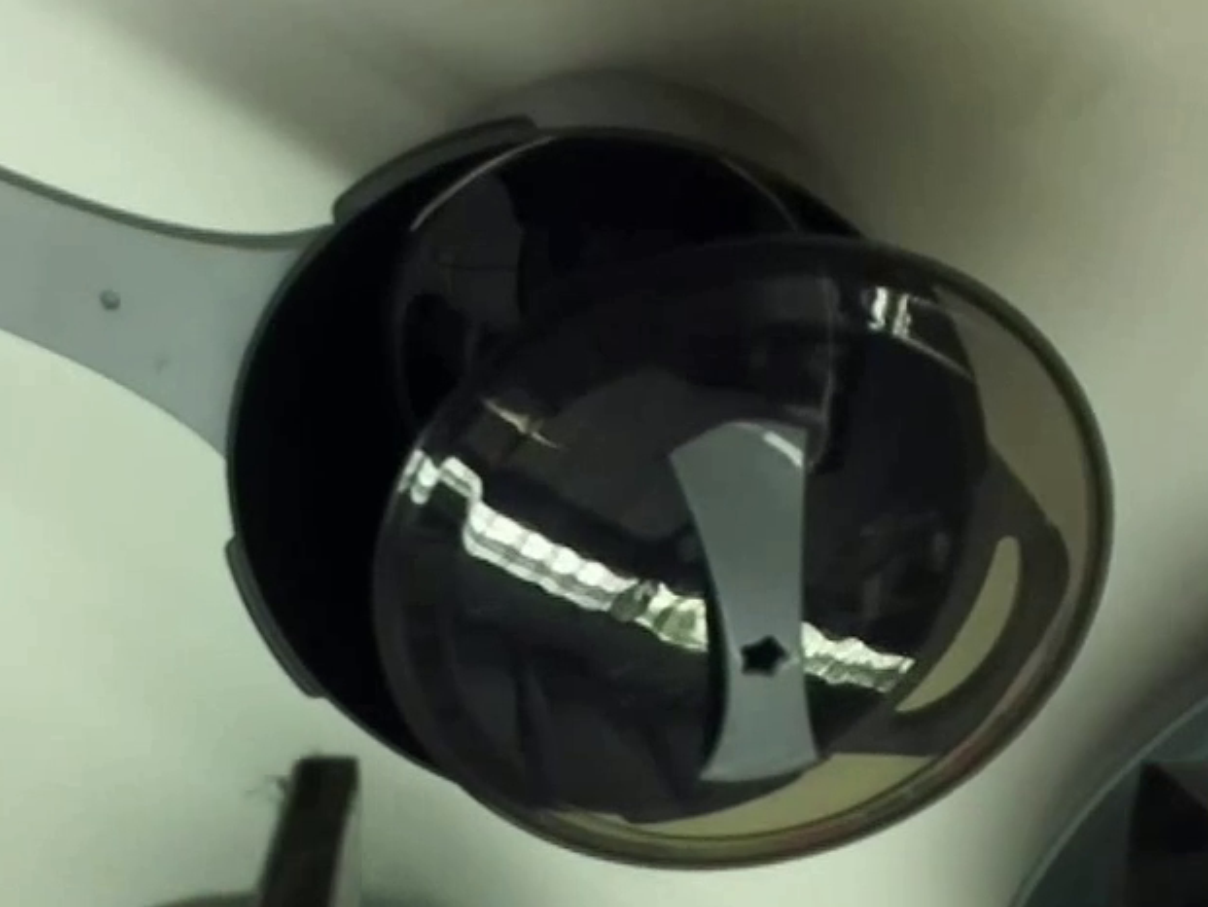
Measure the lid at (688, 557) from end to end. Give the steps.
Physical size ≈ 11.1 cm
Endpoints: (374, 597), (1103, 506)
Size in the image = √((1103 - 374)² + (597 - 506)²) = 735 px
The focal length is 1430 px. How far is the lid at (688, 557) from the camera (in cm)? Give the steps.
Distance from the camera = focal length × physical size / size in the image = 1430 × 11.1 / 735 = 21.6 cm
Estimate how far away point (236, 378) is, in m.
0.21
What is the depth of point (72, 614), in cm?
33.4
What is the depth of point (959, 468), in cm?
20.4
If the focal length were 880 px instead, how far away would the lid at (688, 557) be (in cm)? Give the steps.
Distance from the camera = focal length × physical size / size in the image = 880 × 11.1 / 735 = 13.3 cm
